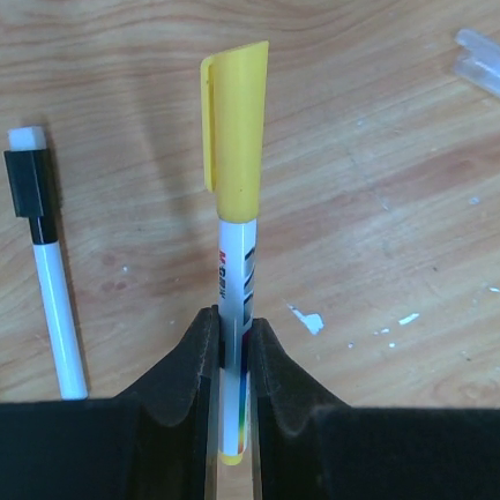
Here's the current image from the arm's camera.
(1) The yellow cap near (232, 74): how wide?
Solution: 0.6 inches
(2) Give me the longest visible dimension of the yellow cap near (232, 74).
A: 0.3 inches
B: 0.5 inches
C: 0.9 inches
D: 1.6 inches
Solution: D
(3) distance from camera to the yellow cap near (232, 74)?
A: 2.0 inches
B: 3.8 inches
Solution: B
